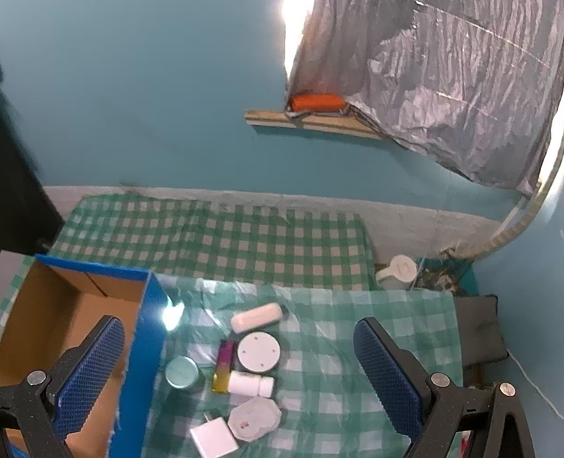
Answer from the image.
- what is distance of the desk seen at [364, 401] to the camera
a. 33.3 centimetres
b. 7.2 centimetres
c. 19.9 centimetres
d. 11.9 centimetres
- a
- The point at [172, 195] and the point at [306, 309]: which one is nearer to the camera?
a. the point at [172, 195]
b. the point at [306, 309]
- b
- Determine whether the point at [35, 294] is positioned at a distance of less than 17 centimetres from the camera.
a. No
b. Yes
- a
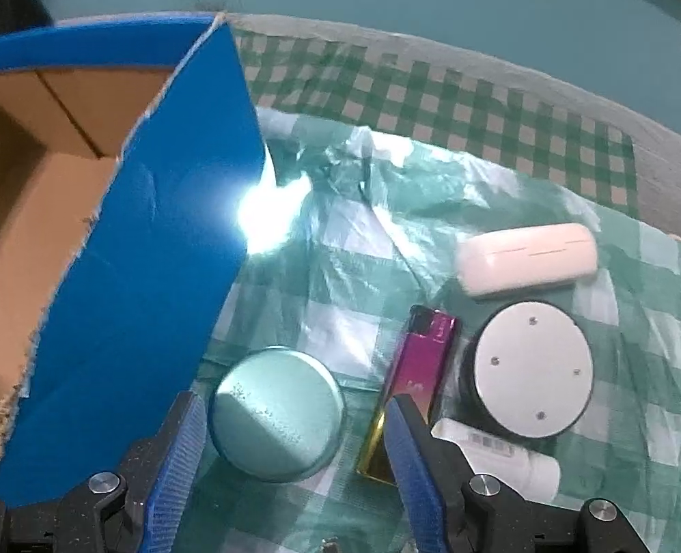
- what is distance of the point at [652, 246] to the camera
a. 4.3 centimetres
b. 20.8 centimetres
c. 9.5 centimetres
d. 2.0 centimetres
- b
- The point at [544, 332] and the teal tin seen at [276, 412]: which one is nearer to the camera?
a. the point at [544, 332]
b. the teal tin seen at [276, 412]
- b
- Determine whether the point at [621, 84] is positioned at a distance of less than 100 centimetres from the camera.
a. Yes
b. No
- a
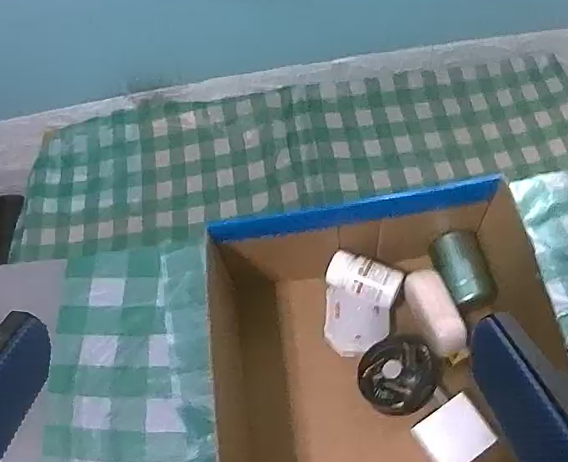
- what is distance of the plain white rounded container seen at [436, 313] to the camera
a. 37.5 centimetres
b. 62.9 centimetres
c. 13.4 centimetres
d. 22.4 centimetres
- a
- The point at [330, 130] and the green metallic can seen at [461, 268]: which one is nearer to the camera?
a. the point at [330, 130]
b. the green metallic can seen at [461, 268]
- b
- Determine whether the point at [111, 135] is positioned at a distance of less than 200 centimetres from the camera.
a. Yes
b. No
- a
